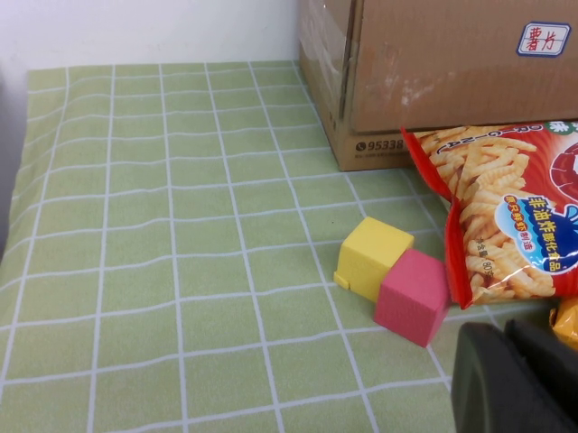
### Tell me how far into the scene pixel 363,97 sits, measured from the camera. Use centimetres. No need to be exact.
41 cm

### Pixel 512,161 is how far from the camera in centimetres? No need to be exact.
36 cm

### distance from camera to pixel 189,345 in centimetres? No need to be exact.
32 cm

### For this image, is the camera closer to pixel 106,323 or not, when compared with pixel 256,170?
yes

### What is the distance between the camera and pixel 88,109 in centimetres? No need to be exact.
53 cm

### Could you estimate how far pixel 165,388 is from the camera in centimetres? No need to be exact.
30 cm

